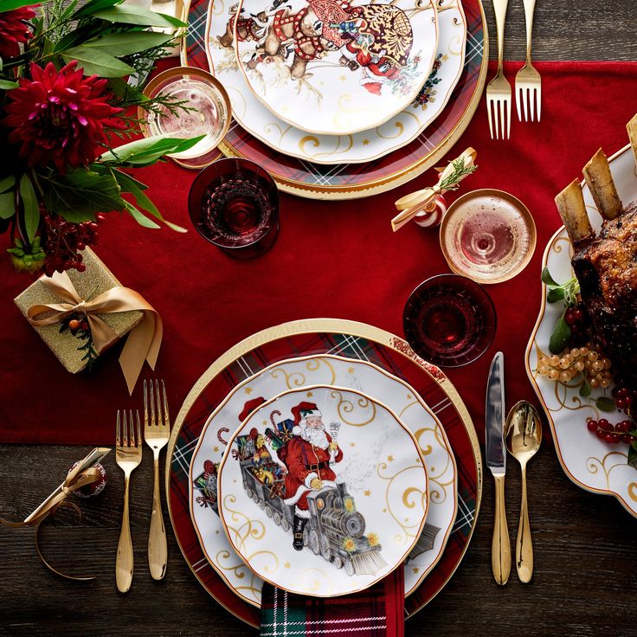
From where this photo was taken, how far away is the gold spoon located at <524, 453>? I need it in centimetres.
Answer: 100.6
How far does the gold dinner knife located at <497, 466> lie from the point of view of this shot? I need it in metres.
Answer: 1.000
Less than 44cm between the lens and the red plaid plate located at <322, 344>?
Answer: No
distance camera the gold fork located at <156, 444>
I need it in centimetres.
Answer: 101.0
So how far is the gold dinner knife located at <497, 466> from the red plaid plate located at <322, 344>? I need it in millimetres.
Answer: 225
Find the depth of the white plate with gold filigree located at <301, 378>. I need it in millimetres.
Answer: 972
